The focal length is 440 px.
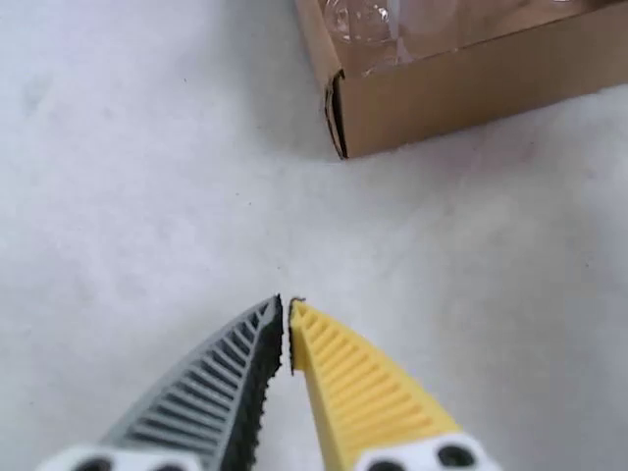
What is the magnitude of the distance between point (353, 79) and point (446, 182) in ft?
0.206

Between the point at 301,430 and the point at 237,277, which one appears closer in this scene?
the point at 301,430

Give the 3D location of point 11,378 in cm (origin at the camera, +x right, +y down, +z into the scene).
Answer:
(-11.7, 5.4, 17.0)

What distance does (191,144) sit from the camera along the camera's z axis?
0.203 meters

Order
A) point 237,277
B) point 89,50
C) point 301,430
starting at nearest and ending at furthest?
point 301,430, point 237,277, point 89,50

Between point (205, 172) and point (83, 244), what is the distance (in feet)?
0.196

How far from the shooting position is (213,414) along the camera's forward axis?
0.281ft

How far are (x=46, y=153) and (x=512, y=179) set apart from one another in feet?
0.687

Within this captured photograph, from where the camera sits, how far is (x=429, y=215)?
17.4cm

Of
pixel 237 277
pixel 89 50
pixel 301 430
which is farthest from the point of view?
pixel 89 50

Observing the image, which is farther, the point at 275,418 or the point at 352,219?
the point at 352,219

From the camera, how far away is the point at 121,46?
234 millimetres

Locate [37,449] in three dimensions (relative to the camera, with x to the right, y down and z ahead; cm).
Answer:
(-9.9, 7.7, 15.8)

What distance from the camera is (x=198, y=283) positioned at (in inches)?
6.91

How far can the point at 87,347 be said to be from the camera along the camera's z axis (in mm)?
171

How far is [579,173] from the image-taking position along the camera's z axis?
17.3 centimetres

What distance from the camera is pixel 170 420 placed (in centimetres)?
8.3

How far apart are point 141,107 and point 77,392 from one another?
5.13 inches

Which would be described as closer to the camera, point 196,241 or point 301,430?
point 301,430

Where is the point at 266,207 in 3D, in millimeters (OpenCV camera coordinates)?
(-20, -12, 185)

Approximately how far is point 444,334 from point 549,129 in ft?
0.316

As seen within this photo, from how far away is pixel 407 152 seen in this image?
0.186m

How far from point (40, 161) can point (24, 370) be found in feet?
0.319
